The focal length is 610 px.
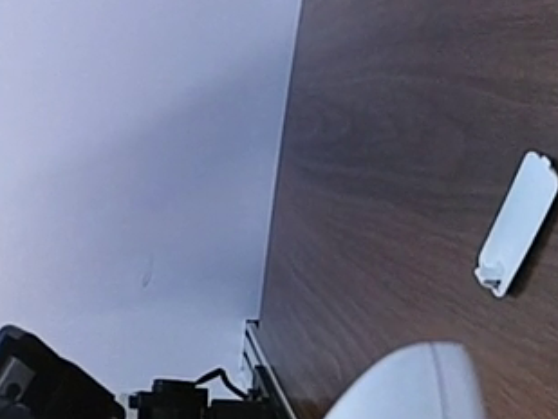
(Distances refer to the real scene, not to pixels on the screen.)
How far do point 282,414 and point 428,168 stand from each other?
34.3 cm

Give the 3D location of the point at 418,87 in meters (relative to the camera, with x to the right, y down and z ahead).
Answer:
(0.083, -0.073, 0.357)

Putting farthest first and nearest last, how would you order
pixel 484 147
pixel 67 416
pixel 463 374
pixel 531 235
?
pixel 484 147 > pixel 531 235 > pixel 67 416 > pixel 463 374

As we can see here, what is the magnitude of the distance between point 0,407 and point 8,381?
0.02 m

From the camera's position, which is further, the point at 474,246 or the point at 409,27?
the point at 409,27

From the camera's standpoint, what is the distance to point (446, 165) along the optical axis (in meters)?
0.31

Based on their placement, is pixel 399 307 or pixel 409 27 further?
pixel 409 27

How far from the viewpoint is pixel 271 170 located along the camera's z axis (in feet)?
2.55

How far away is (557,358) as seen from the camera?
0.21 metres

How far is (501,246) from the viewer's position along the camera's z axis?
0.25 metres

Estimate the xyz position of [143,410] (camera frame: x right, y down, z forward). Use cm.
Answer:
(-13.0, 18.8, 54.8)

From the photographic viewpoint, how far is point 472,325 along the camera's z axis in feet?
0.89

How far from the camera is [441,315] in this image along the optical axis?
0.30 metres

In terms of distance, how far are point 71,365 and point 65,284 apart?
1.934ft

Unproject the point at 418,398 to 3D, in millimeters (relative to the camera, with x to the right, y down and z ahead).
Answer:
(18, 25, 76)

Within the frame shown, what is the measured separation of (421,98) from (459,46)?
0.05 meters

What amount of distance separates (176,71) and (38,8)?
194 mm

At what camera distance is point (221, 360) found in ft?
2.66

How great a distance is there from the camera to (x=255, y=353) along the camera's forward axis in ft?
2.44

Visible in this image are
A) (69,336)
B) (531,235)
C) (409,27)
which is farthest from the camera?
(69,336)

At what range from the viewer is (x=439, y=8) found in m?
0.34

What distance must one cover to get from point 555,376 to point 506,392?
0.03 metres

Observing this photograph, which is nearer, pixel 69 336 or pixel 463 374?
pixel 463 374
